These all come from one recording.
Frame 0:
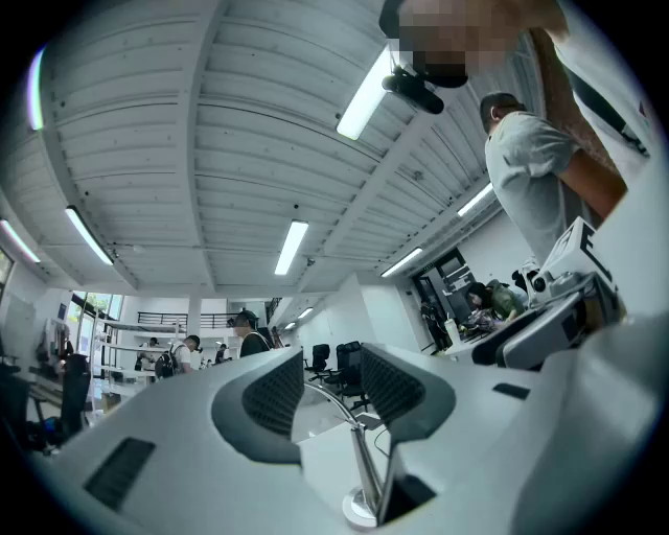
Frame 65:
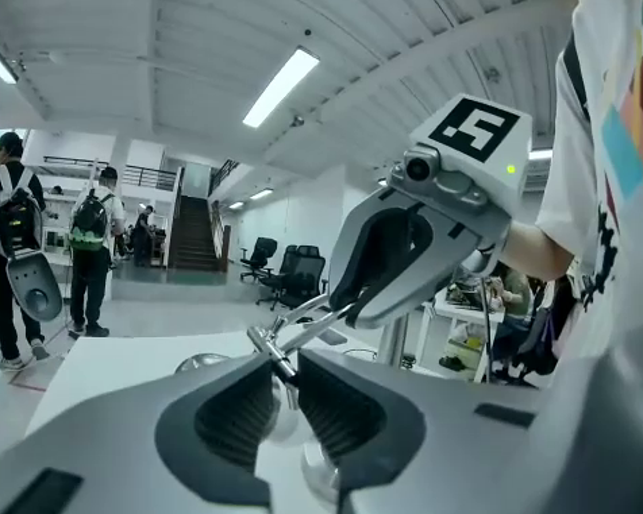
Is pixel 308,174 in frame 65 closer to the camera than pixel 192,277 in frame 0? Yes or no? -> No
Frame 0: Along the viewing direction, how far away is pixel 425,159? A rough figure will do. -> 1.8 m
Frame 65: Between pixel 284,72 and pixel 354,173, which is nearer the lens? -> Pixel 284,72
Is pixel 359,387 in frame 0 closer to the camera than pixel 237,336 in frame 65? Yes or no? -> No
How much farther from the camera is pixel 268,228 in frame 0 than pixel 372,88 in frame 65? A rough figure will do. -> 0.5 m
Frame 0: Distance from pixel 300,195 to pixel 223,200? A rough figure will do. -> 1.0 m
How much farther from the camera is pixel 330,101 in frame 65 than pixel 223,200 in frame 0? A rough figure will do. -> 0.5 m
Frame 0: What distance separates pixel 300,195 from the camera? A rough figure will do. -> 1.9 m
